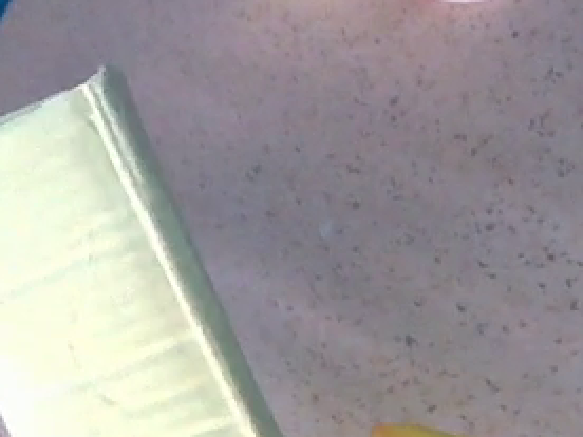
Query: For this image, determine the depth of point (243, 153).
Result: 463 millimeters
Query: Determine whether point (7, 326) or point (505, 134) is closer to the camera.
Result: Point (7, 326)
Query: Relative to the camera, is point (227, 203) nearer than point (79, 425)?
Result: No
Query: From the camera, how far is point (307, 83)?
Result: 450 millimeters
